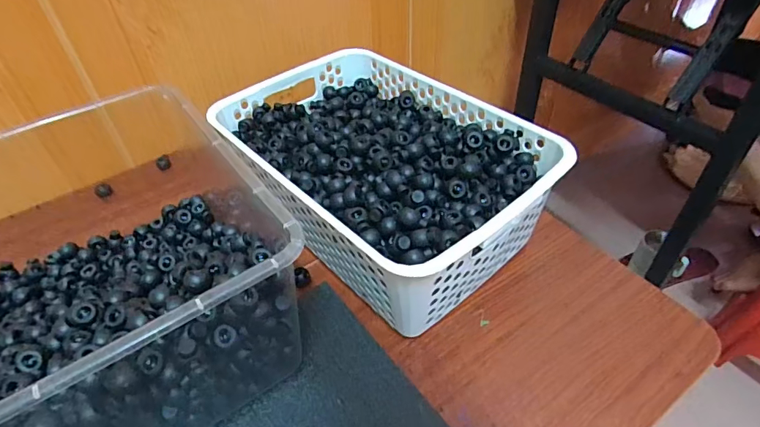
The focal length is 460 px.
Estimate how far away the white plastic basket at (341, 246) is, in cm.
45.9
